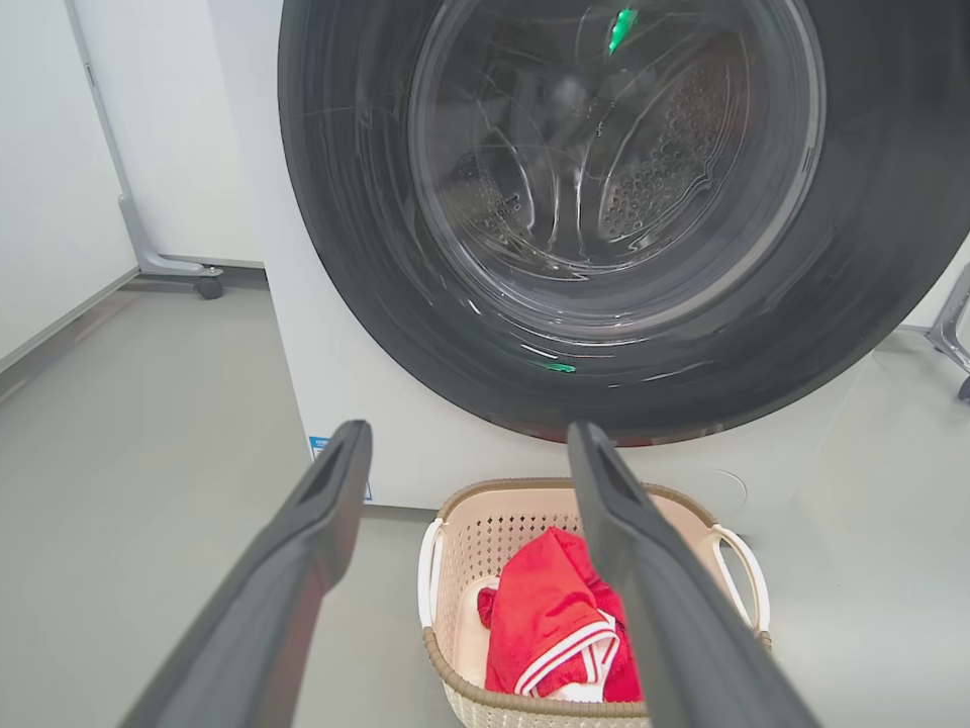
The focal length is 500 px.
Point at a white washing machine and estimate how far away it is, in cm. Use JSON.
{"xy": [615, 205], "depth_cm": 43.5}
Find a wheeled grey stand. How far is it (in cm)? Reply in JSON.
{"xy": [153, 264], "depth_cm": 105.7}
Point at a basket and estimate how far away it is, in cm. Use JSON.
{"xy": [499, 514], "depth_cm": 51.9}
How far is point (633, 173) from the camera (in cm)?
41.7
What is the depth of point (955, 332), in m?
0.978
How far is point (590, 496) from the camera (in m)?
0.084
